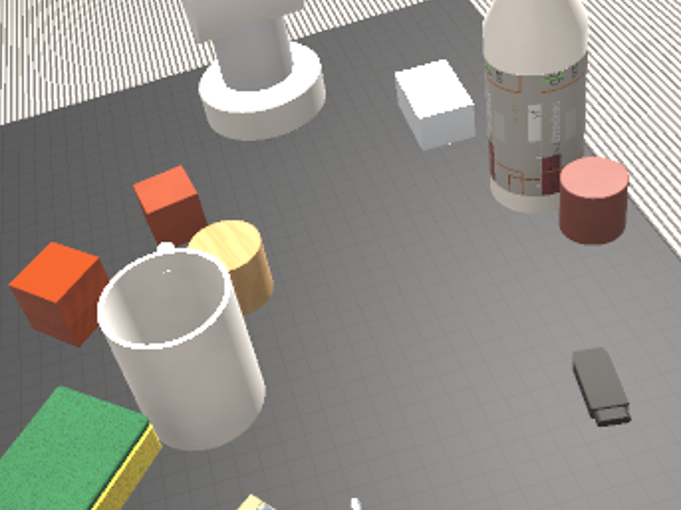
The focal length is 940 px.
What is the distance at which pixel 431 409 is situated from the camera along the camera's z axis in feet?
1.732

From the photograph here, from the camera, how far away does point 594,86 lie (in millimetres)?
2099

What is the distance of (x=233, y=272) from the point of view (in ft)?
1.886

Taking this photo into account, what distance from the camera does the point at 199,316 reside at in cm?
55.5

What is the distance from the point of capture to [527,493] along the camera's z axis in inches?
19.02

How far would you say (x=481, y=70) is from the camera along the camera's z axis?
0.758 m

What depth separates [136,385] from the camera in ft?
1.641

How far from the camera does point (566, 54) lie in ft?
1.805

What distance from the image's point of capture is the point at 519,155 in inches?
23.63
